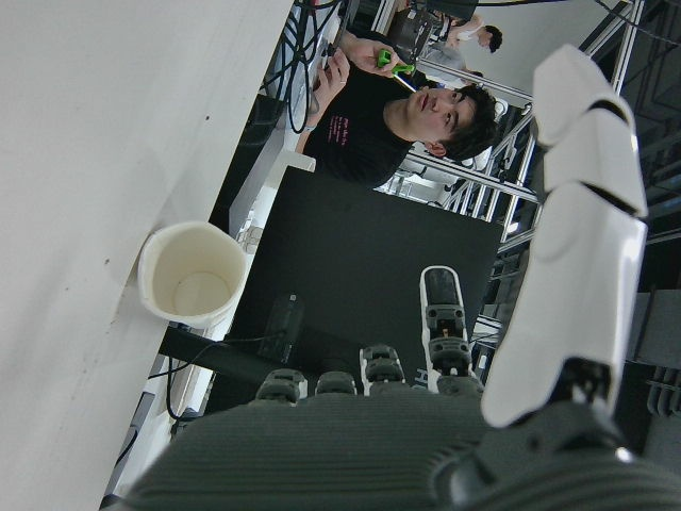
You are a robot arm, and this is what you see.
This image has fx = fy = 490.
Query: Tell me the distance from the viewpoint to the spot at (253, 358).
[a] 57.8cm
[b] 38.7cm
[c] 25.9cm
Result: a
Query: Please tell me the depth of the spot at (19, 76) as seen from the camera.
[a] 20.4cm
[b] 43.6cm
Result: a
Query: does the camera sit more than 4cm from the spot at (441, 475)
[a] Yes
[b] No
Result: a
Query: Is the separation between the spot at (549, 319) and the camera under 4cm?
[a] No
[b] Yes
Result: a
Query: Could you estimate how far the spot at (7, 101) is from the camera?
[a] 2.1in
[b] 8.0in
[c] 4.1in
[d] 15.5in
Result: b
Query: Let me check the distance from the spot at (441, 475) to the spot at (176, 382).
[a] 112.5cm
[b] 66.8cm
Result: b
